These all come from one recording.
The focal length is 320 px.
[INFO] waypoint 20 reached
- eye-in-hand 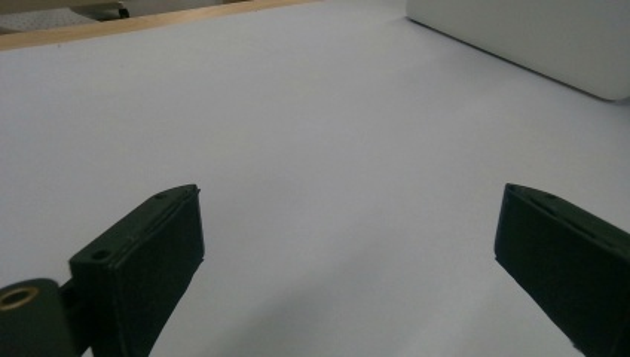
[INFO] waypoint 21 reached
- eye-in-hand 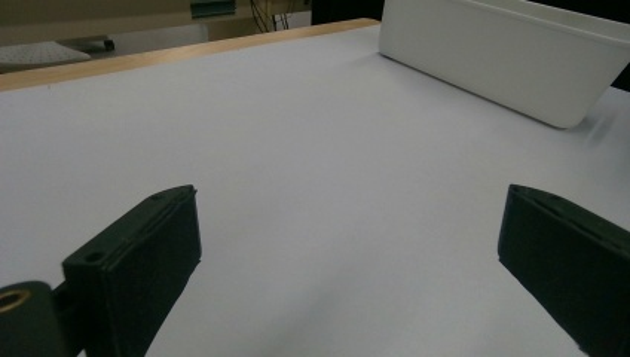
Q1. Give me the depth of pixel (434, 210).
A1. 22.7 cm.

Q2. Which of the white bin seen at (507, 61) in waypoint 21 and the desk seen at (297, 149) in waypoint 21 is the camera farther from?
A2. The white bin.

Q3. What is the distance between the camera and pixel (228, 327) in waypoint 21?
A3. 14.9 cm.

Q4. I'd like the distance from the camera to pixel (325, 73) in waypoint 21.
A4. 39.1 cm.

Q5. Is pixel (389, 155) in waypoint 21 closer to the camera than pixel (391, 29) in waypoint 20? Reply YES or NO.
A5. YES.

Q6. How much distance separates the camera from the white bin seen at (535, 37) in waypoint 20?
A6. 32.4 cm.

